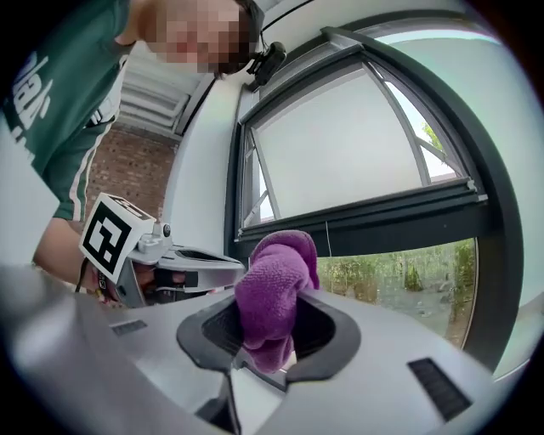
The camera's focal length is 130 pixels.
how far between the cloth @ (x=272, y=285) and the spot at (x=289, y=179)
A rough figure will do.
Approximately 0.61 m

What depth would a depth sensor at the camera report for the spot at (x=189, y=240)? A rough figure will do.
Approximately 0.47 m

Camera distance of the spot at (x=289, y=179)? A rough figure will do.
Approximately 0.63 m

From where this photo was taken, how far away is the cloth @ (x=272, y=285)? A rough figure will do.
Approximately 0.07 m

